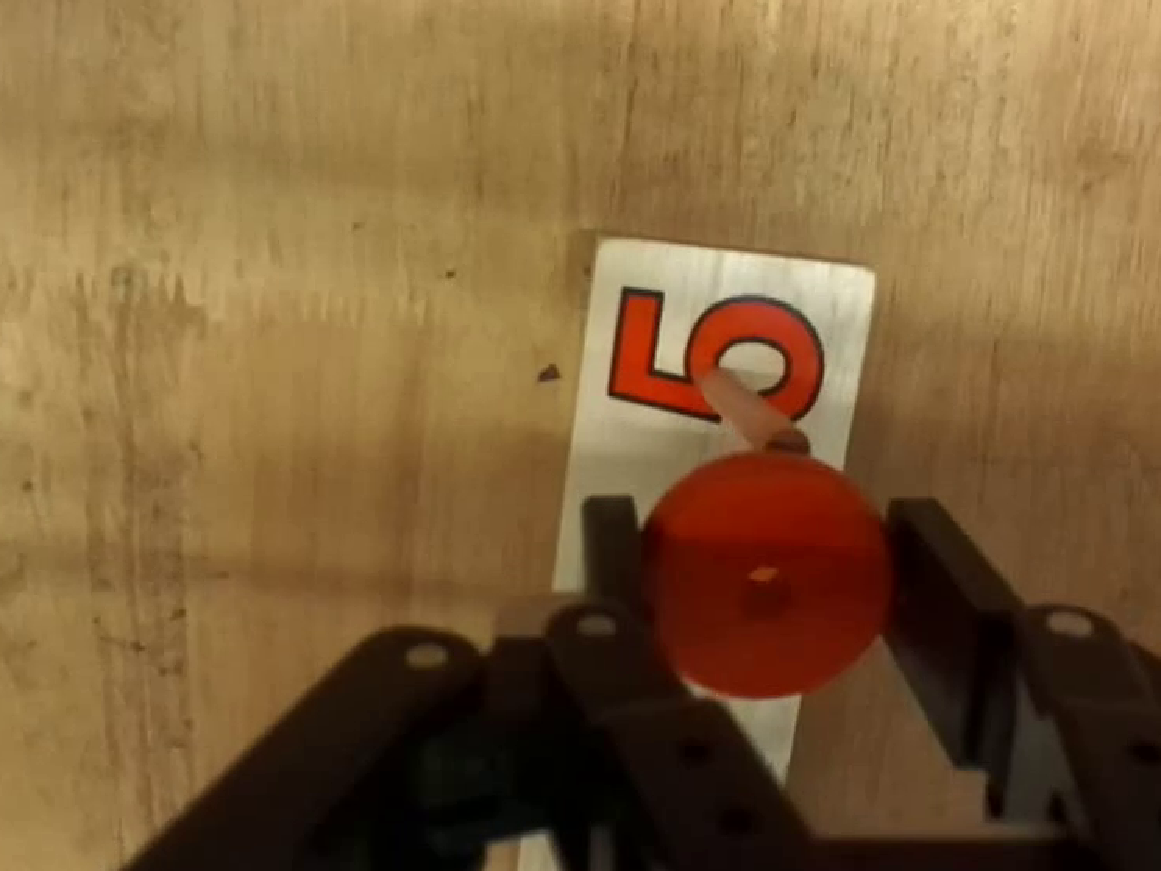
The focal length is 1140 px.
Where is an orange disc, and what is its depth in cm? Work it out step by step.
Location: (766, 519)
Opposite edges: (766, 451), (766, 696)
Apparent size = 696 − 451 = 245 px
True size ≈ 3.5 cm
Distance = focal length × true size / apparent size = 1140 × 3.5 / 245 = 16.3 cm
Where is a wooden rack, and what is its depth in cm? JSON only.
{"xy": [634, 455], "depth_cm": 23.1}
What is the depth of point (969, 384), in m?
0.232
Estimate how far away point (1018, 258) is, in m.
0.227
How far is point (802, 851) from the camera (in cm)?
8.4
